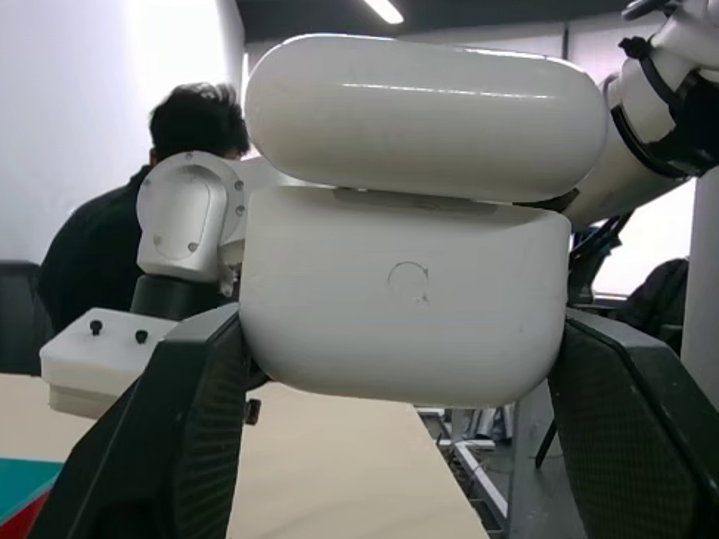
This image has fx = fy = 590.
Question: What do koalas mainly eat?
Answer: Koalas mainly eat eucalyptus leaves.

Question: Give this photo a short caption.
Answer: Robot gripper holding an open white case

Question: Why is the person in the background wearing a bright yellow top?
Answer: The person's top is not yellow; it is black.

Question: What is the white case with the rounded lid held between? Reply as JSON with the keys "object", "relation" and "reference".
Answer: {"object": "white case", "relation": "between", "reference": "two dark gripper fingers"}

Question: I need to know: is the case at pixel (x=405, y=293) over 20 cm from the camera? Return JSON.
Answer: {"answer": false}

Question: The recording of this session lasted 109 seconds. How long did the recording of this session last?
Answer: The recording lasted 109 seconds.

